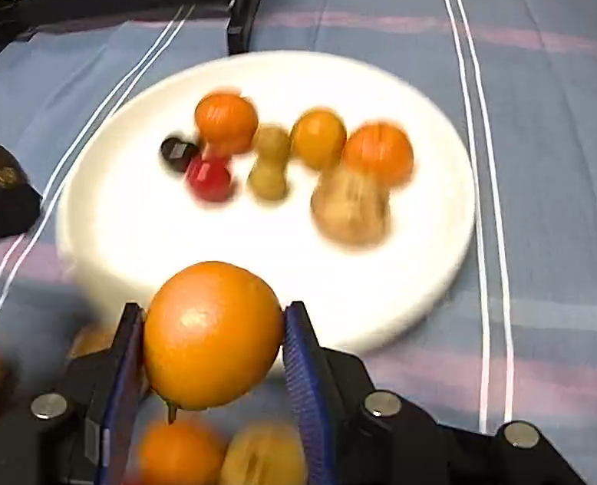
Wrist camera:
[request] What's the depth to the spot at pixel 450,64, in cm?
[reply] 37.0 cm
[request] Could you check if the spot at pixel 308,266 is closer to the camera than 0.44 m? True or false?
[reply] true
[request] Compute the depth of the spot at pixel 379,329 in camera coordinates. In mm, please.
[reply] 215 mm
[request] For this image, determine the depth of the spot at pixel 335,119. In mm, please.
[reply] 295 mm
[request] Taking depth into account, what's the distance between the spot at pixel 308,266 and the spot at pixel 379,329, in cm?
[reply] 7.0 cm
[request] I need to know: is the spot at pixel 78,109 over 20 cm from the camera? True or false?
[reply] true
